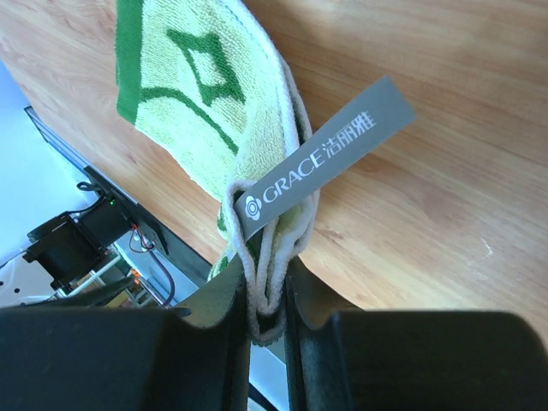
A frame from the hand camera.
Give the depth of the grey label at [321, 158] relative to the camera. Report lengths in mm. 93
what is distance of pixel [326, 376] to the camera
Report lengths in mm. 48
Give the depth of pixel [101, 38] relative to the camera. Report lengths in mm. 237
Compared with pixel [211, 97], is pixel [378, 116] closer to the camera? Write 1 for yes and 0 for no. 1
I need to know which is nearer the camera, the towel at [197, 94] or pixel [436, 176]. pixel [436, 176]
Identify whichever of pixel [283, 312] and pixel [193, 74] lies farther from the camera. pixel [193, 74]
